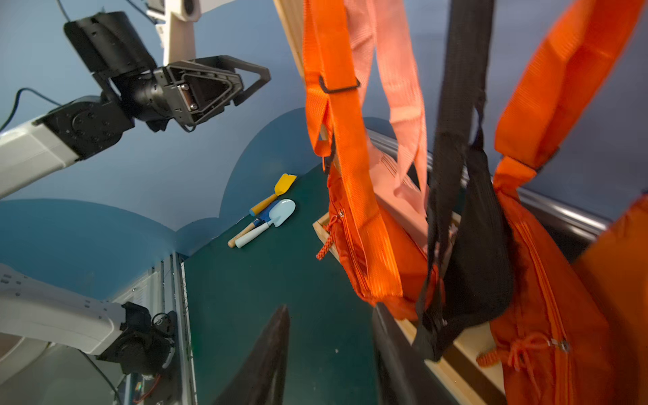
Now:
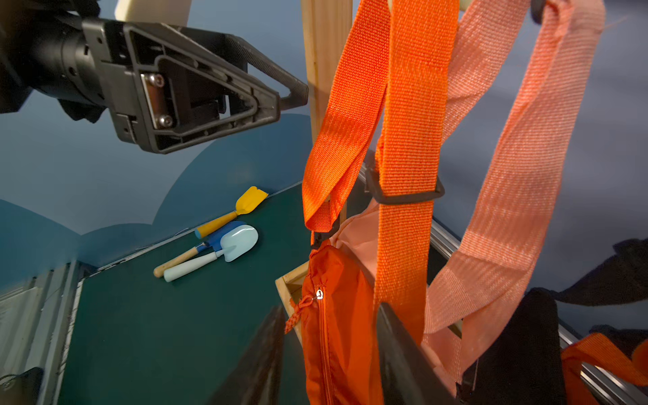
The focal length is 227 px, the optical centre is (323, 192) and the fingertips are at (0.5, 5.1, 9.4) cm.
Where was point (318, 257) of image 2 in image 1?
[334, 187]
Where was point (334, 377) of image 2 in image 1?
[357, 254]
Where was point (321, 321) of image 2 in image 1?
[345, 229]
